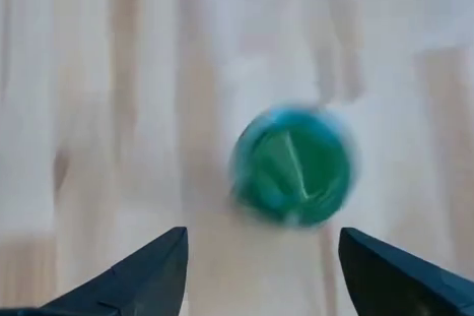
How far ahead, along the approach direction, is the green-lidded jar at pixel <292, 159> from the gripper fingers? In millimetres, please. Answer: 16 millimetres.
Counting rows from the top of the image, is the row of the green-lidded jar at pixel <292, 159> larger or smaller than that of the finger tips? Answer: Smaller.
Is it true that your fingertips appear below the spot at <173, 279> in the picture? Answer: No.
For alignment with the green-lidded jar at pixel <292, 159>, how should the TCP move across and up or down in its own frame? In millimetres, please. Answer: Right 10 millimetres; up 23 millimetres.
